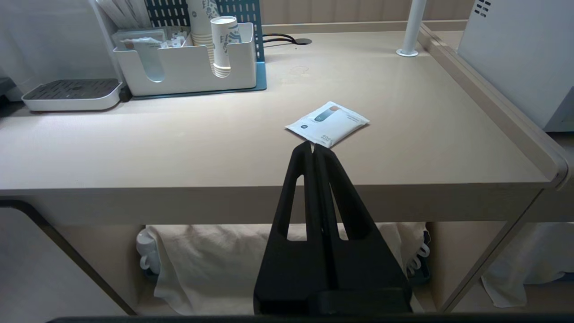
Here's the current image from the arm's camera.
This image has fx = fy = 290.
deeper object, pixel (x=340, y=98) vs pixel (x=50, y=197): pixel (x=340, y=98)
pixel (x=131, y=237) camera distance: 77.1 cm
pixel (x=181, y=291) depth: 81.6 cm
